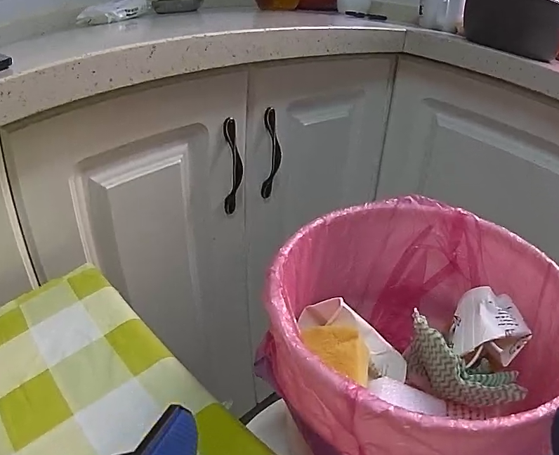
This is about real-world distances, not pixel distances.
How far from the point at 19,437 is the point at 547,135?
69.7cm

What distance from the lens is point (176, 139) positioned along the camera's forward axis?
0.480 meters

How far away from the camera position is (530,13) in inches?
19.64

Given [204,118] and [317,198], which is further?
[317,198]

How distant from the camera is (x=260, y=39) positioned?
1.501 feet

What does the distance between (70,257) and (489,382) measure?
42.5 cm

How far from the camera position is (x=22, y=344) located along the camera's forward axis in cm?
32.2

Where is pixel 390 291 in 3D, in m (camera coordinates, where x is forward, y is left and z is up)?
(0.417, -0.110, -0.063)

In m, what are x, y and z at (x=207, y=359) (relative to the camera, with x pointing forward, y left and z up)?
(0.662, 0.120, -0.203)

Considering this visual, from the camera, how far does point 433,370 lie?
314mm

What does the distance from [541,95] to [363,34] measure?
0.873ft

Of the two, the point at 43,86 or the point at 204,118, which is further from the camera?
the point at 204,118

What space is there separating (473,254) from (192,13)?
0.749 m

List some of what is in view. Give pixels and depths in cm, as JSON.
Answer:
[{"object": "green zigzag cloth", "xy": [440, 368], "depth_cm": 30.7}, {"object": "yellow sponge", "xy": [338, 350], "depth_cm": 30.5}, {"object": "pink bag", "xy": [433, 445], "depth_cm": 19.1}, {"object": "speckled counter", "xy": [208, 44], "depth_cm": 41.7}]

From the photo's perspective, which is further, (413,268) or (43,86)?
(413,268)

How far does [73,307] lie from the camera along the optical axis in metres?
0.364

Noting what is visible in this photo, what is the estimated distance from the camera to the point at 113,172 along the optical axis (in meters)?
0.441

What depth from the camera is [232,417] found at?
10.78 inches
